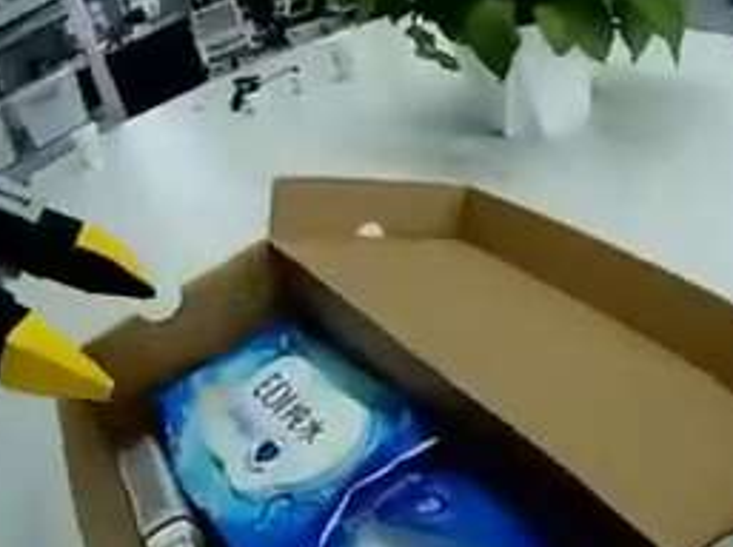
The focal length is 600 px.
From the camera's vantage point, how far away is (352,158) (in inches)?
28.21

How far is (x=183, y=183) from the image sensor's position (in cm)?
84.1

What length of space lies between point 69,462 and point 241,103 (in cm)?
100.8

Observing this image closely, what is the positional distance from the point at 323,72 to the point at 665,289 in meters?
1.049

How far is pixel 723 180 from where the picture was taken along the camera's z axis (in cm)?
45.6

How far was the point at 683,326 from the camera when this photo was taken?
0.284 m

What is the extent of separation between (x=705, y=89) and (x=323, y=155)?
494mm

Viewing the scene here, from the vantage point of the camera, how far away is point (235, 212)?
2.213ft

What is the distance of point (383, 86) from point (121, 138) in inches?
28.66

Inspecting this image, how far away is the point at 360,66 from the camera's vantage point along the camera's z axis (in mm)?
1168

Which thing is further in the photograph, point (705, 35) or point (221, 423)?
point (705, 35)

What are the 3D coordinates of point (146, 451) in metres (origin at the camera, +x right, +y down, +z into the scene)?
(-0.129, 0.100, 0.323)

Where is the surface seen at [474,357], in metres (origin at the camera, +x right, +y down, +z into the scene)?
(0.045, 0.035, 0.245)

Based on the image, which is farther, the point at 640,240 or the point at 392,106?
the point at 392,106

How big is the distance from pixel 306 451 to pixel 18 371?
13.4 cm

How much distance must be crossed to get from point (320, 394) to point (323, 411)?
13 millimetres

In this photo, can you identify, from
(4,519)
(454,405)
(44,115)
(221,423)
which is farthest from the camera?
(44,115)

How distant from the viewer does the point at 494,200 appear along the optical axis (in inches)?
16.07

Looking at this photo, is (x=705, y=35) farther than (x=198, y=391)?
Yes

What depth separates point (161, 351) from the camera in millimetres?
347

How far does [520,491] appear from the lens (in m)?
0.198

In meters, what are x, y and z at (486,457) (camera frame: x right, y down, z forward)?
(0.045, 0.069, 0.215)

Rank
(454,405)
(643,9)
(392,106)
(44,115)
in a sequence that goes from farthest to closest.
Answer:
(44,115) → (392,106) → (643,9) → (454,405)
